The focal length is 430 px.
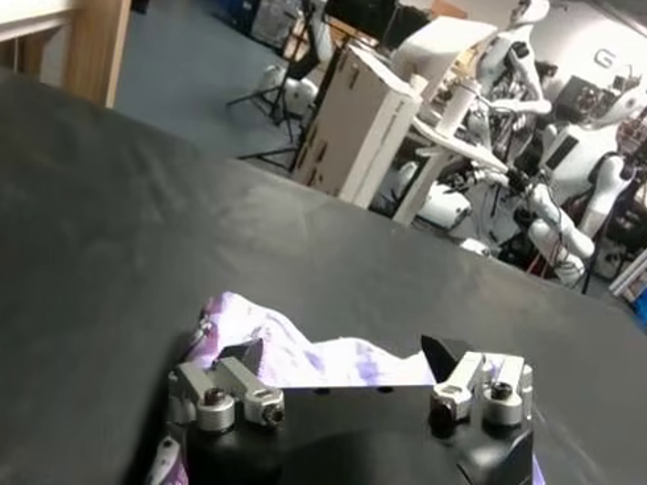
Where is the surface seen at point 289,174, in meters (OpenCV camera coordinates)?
(-0.209, -0.414, 2.657)

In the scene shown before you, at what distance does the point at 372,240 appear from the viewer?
0.584 metres

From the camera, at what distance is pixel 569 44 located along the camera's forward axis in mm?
6788

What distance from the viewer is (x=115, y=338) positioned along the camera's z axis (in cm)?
29.3

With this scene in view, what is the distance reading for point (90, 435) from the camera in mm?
236

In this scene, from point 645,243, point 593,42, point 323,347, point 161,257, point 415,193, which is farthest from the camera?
point 593,42

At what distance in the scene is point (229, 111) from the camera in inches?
124.41

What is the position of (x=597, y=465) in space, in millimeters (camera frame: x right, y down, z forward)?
(264, 215, 410)

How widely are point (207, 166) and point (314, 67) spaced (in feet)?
11.697

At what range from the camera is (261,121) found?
328.4 centimetres

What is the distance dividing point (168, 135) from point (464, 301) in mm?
442

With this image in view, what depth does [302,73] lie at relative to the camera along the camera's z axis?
372.3 cm

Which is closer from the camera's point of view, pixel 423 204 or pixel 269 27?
pixel 423 204

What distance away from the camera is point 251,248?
0.446 meters

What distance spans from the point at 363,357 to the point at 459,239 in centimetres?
293.8

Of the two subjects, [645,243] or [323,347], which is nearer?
[323,347]

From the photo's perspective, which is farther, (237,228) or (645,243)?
(645,243)

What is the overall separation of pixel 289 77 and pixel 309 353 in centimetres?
370.4

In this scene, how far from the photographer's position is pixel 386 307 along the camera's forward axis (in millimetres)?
468

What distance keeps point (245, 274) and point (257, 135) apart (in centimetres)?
278.3

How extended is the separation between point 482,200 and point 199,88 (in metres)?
2.729

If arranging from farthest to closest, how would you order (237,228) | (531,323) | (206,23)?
(206,23) > (531,323) > (237,228)

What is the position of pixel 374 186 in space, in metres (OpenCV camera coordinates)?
(0.166, -0.181, 1.403)
